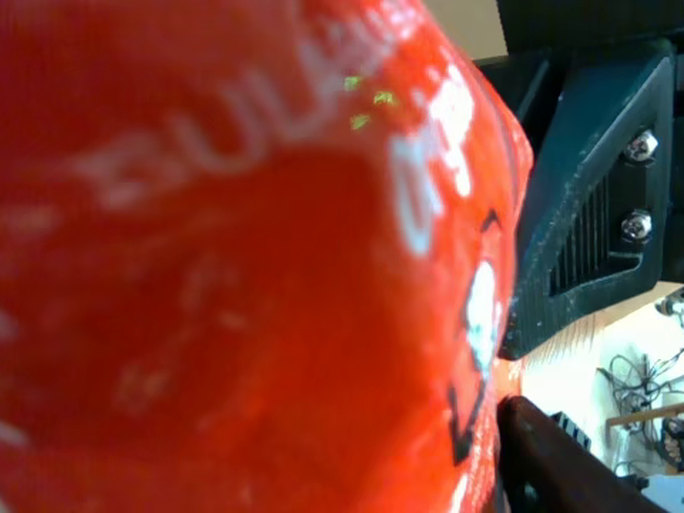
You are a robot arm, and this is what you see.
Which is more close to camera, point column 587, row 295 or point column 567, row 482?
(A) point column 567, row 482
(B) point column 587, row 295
A
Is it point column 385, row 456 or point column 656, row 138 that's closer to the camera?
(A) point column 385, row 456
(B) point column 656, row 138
A
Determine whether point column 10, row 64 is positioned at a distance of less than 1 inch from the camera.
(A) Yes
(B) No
B
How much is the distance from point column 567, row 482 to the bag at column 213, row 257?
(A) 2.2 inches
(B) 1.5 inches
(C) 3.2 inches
A
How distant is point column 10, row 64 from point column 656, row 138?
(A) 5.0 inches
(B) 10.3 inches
A
